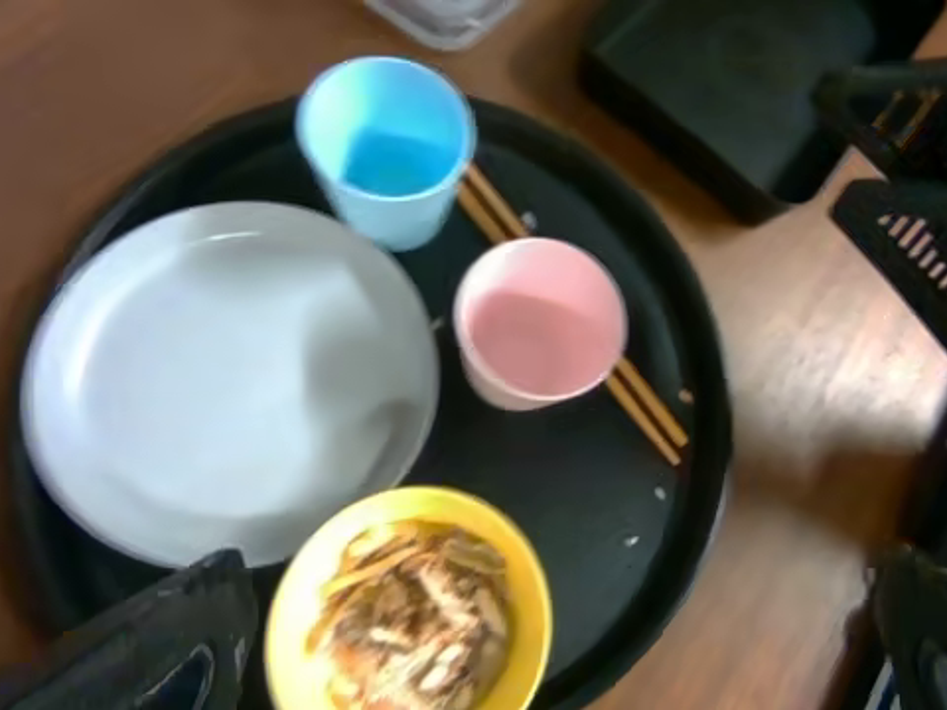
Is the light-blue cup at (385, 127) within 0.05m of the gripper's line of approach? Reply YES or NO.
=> NO.
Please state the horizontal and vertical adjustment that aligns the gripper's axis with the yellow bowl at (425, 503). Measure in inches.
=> Go 2.8in left and 5.1in down.
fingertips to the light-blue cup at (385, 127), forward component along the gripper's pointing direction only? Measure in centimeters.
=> 28.2cm ahead.
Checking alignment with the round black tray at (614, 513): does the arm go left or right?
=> Right, judging by the image.
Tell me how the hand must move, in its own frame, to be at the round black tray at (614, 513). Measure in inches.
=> You'd move 1.0in right, 6.4in down and 8.3in forward.
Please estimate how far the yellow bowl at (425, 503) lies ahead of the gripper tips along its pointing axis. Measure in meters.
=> Roughly 0.177m ahead of the tips.
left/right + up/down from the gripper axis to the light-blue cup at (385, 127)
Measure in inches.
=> You'd move 3.8in left and 1.3in up.
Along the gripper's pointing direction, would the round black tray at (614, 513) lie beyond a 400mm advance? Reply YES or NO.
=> NO.
